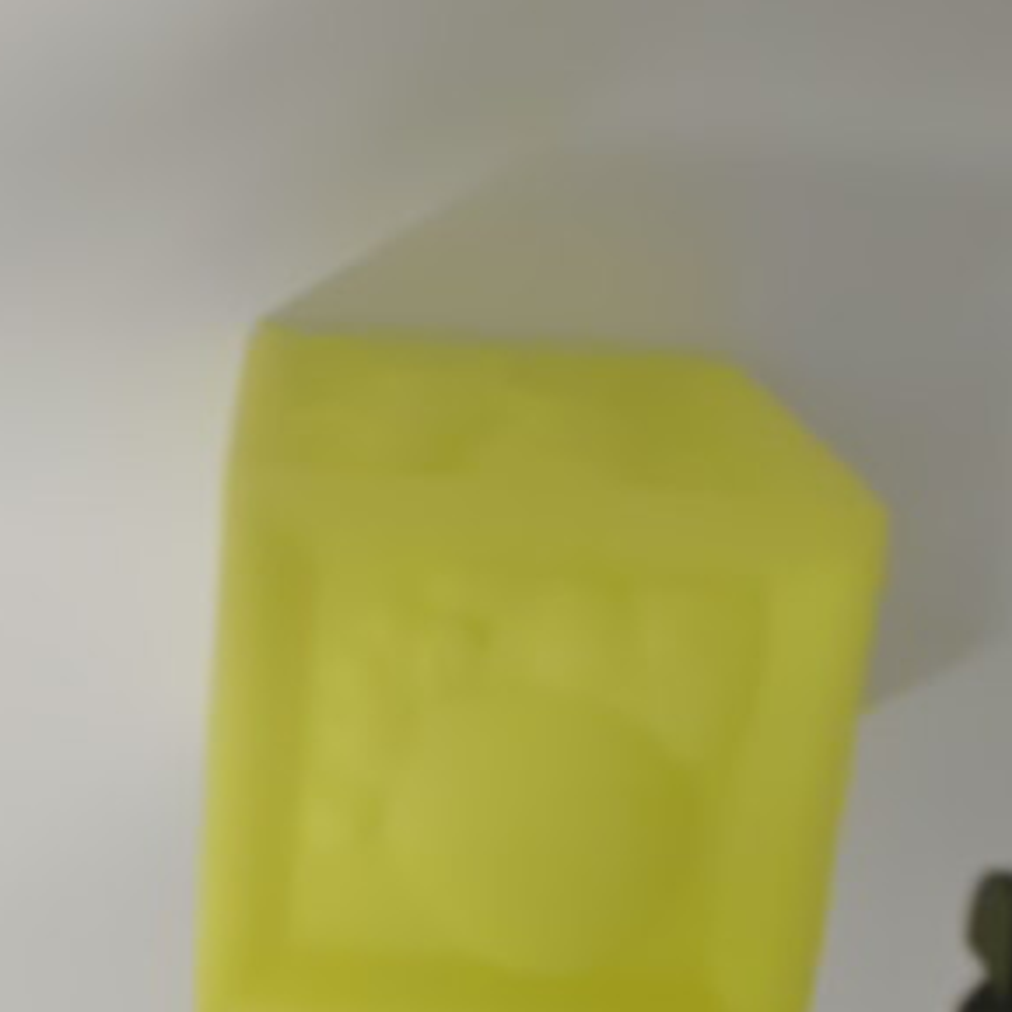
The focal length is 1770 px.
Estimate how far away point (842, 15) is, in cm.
18.3
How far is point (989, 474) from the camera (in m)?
0.20
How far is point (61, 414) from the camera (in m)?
0.20
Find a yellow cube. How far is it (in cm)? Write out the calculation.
Position in the image: (555, 590)
Edges: (218, 677), (853, 726)
Size in pixels = sqrt((853 - 218)^2 + (726 - 677)^2) = 637 px
True size: about 5.2 cm
Depth = focal length * true size / size in pixels = 1770 * 5.2 / 637 = 14.4 cm
